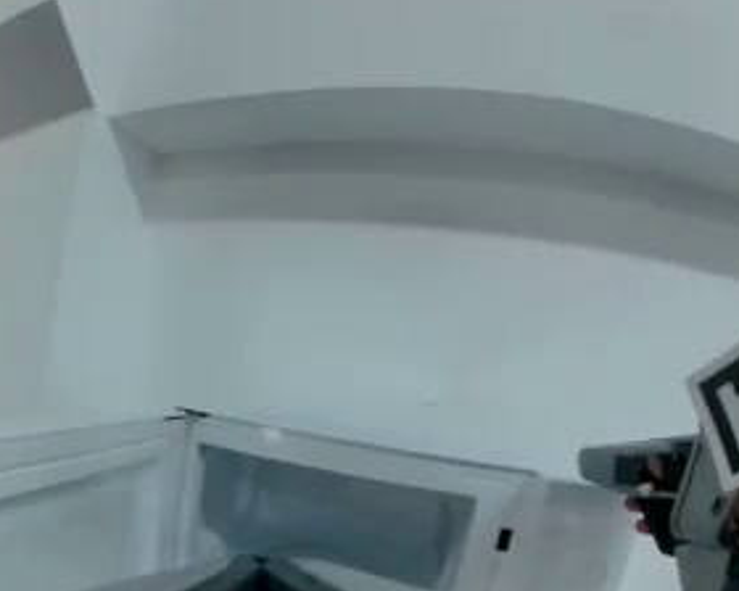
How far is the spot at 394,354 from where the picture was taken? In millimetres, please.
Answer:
I'd estimate 648 mm.
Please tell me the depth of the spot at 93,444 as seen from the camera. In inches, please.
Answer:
Approximately 8.9 in.
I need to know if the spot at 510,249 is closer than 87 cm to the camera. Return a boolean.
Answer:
True
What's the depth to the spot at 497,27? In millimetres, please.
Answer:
Roughly 568 mm from the viewpoint.
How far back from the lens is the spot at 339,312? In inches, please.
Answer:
Depth: 26.3 in.
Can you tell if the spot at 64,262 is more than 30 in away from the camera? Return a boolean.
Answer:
False
